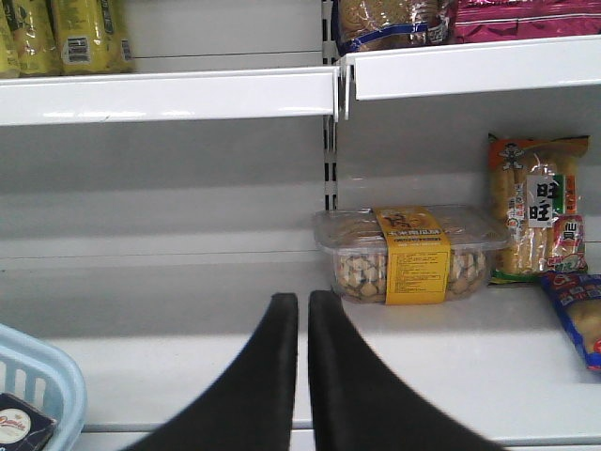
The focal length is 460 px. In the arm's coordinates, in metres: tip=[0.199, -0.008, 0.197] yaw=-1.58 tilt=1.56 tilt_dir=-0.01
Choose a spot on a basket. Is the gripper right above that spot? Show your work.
Basket: at (43, 375)
Spot straight below the gripper: (300, 327)
Offset right in the picture ≈ -0.206 m
Offset up in the picture ≈ 0.192 m, ignoring height (the point only appears below the landing spot because of the viewpoint)
Picture right, in the arm's axes = (cos(yaw), sin(yaw)) = (cos(-1.58), sin(-1.58)) = (-0.009, -1.000)
Picture up, in the arm's axes = (-sin(yaw), cos(yaw)) = (1.000, -0.009)
Move = offset right · picture right + offset up · picture up = -0.206 · (-0.009, -1.000) + 0.192 · (1.000, -0.009) = (0.194, 0.204) m
Goal = tip + move = (0.199, -0.008) + (0.194, 0.204) = (0.393, 0.196) m
Length of the move = √(0.194² + 0.204²) = 0.282 m
Lined up (within 0.02 m)? 0.282 ≥ 0.02, so no
